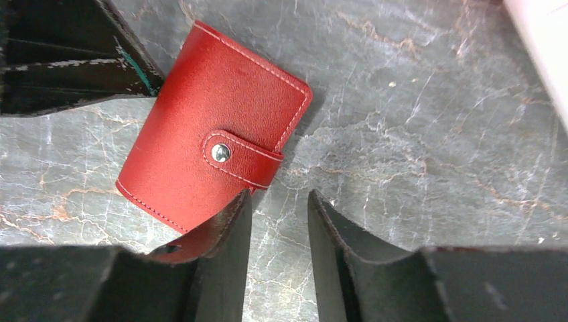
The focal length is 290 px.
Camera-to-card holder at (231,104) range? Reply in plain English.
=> Looks like 15.0cm.
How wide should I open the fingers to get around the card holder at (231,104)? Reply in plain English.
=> 7.6cm, roughly.
